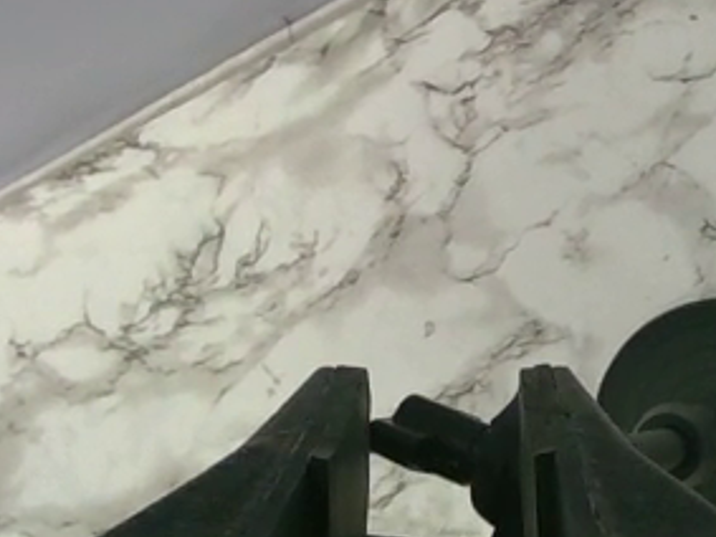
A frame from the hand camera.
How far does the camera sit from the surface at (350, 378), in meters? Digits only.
0.138

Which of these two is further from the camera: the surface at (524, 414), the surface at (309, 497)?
surface at (524, 414)

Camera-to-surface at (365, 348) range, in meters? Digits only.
0.477

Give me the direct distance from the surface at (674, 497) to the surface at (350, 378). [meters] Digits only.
0.057

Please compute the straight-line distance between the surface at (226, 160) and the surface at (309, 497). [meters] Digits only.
0.443

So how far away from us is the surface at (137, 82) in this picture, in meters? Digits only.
0.545

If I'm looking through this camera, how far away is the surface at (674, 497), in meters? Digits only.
0.089

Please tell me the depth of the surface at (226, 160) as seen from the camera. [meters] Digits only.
0.529

